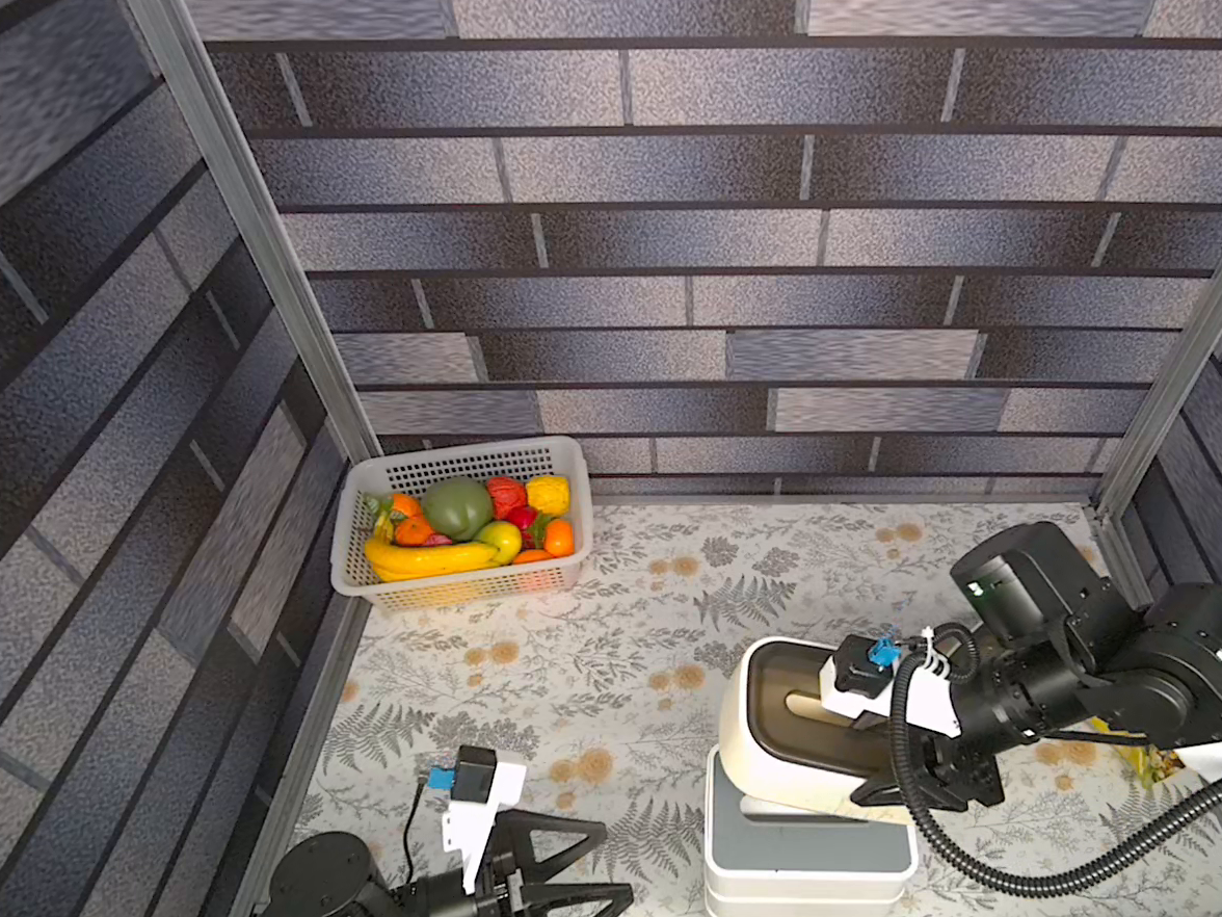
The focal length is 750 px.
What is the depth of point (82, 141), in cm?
65.9
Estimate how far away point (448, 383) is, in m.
1.10
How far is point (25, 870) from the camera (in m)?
0.61
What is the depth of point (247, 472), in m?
0.91
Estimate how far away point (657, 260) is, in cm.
96.6
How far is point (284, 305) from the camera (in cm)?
97.2
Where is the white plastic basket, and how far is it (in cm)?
(457, 523), 109.1 cm
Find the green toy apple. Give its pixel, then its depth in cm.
(505, 535), 107.3 cm
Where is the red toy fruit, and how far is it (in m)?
(507, 494), 1.145 m
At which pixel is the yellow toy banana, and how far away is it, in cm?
(387, 560), 105.6 cm
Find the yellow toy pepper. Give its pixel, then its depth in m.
(549, 494), 1.168 m
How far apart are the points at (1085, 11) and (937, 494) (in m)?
0.67
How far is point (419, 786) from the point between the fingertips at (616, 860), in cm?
15.7
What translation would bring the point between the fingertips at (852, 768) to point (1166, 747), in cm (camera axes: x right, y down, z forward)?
14.2, -5.6, -16.6
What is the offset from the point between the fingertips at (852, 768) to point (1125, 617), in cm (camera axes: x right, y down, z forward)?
14.1, -12.5, -12.7
